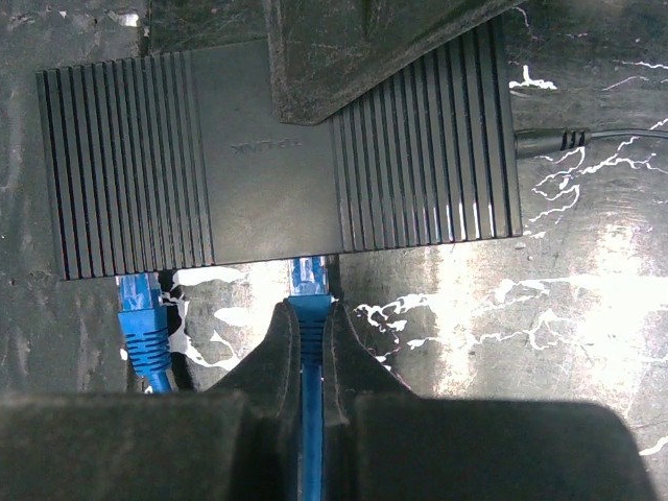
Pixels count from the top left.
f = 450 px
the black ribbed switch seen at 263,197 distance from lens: 13.1 cm
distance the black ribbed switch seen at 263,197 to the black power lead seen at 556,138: 9.8 cm
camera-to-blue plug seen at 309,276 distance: 13.9 cm
